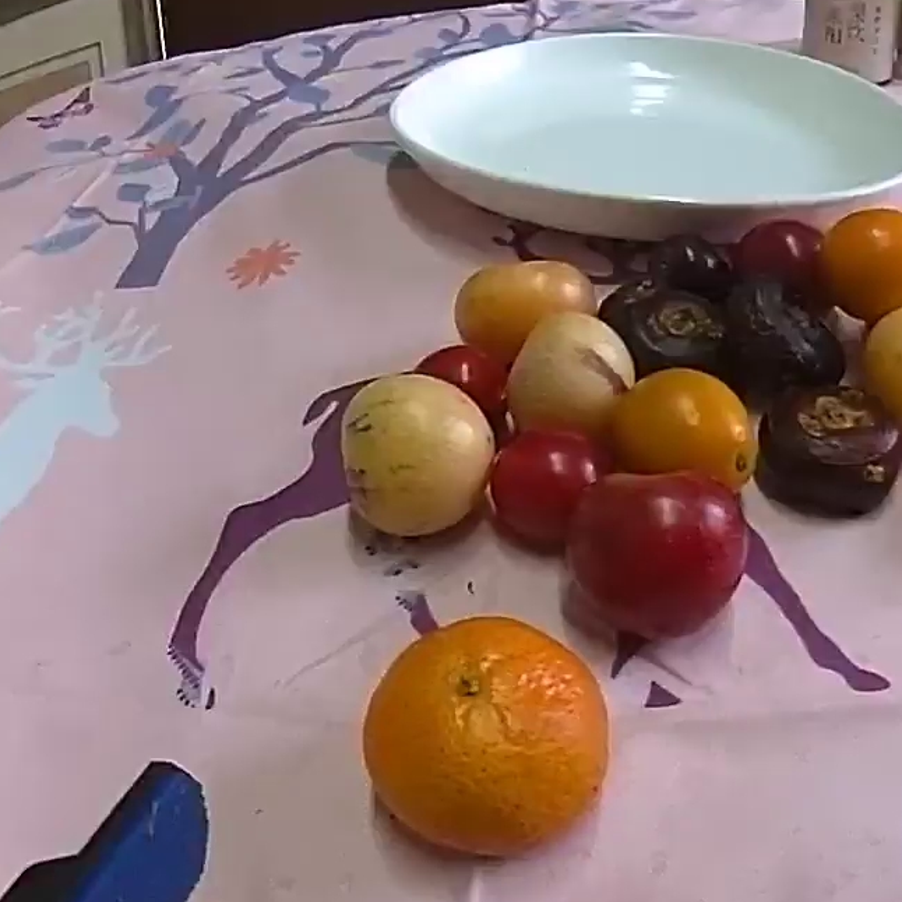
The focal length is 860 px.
Q: Is the red apple at (656, 549) small enough across to fit a 70 mm opening?
A) Yes B) No
A: A)
Q: The drink can and the red apple at (656, 549): which one is nearer to the camera?
A) the drink can B) the red apple
A: B)
Q: How far away from the viewer does the white plate sit?
A) 407 mm B) 213 mm
A: A)
Q: Tell me the distance between the drink can at (851, 13) and the white plate at (564, 133).
A) 460 mm B) 118 mm C) 233 mm
A: C)
